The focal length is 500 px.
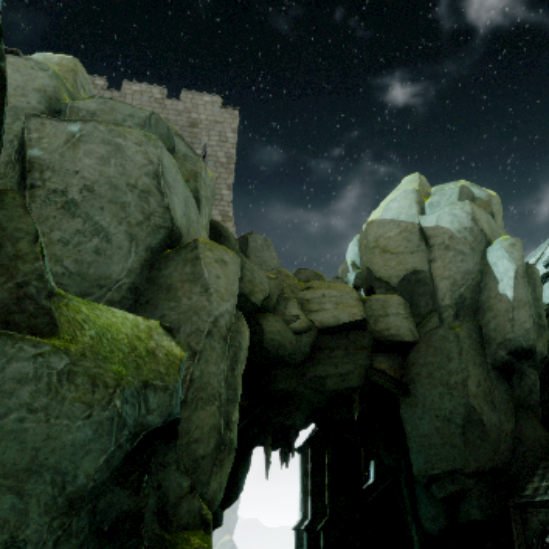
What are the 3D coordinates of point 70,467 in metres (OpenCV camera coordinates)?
(-2.01, 1.93, 5.04)

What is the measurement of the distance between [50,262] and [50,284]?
3745 millimetres

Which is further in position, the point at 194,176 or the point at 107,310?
the point at 194,176

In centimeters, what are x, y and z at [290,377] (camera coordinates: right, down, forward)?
(74, 439, 2088)

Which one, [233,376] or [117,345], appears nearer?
[117,345]

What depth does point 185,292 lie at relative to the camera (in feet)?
34.0

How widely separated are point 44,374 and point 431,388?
18617 millimetres

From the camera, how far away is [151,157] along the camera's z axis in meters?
11.5

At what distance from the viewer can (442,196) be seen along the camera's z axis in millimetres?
26189

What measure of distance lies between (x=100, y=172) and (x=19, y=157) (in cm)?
189

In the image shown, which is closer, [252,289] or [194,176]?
[194,176]

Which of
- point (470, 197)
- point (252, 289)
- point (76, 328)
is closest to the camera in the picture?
point (76, 328)

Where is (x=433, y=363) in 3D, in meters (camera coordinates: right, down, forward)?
(7.03, 3.94, 21.22)

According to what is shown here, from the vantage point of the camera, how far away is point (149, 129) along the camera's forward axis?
13.4m

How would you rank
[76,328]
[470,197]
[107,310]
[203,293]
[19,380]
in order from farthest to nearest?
[470,197] → [203,293] → [107,310] → [76,328] → [19,380]

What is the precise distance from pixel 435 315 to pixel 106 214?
55.3ft

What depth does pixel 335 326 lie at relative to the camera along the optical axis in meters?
21.5

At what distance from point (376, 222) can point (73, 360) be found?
24.1m

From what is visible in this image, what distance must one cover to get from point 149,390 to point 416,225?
22236 mm

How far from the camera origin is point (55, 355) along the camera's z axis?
17.7 ft

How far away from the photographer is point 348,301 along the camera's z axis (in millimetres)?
22207

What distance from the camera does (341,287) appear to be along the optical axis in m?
22.9

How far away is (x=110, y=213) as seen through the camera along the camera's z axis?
1065 cm
